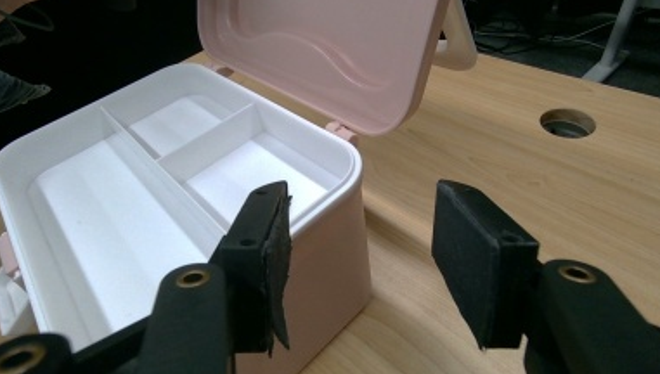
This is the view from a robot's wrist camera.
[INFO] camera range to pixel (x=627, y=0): 133 centimeters
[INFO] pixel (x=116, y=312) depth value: 19 centimeters
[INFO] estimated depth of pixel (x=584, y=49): 163 centimeters
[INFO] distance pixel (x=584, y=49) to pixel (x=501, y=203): 174 centimeters
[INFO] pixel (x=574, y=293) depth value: 6 centimeters
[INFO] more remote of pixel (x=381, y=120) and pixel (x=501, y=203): pixel (x=501, y=203)
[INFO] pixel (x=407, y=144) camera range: 39 centimeters
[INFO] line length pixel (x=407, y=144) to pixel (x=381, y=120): 16 centimeters
